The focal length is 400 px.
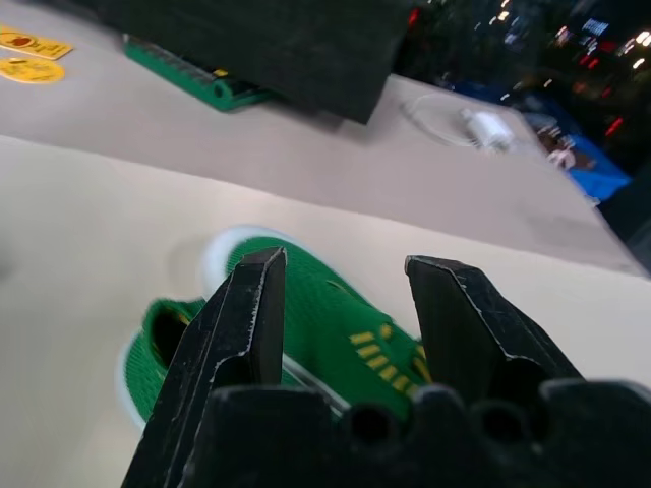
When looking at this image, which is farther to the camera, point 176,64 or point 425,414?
point 176,64

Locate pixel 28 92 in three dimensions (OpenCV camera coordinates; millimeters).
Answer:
(-218, -114, 297)

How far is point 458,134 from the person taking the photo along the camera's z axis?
0.489 metres

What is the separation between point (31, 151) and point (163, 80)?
0.509 ft

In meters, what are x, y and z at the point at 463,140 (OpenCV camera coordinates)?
(0.171, -0.123, 0.479)

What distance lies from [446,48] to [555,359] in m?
0.963

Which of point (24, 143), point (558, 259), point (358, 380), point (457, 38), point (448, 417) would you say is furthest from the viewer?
point (457, 38)

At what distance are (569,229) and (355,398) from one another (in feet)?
1.175

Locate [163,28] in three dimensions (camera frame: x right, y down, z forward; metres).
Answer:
(-0.127, -0.174, 0.322)

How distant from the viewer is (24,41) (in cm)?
34.6

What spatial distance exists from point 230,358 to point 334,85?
0.993 ft

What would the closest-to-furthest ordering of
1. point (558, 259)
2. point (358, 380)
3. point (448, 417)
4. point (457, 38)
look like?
point (448, 417), point (358, 380), point (558, 259), point (457, 38)

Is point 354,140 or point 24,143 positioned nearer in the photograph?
point 24,143

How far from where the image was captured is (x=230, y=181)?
0.291 metres

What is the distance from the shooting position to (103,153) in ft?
0.886

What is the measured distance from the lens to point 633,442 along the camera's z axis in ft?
0.162

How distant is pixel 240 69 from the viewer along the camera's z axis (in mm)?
329

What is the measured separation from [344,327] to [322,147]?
24.9 cm

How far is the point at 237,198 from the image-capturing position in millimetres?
275

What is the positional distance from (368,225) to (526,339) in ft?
0.769

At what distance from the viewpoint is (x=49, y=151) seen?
0.831ft

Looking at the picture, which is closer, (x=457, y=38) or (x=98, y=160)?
(x=98, y=160)

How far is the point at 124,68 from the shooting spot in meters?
0.365
